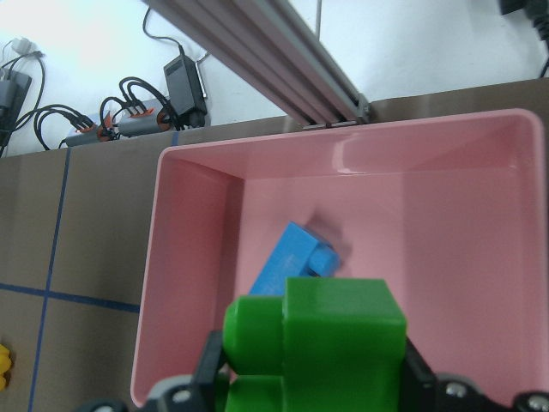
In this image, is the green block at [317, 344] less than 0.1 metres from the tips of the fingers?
yes
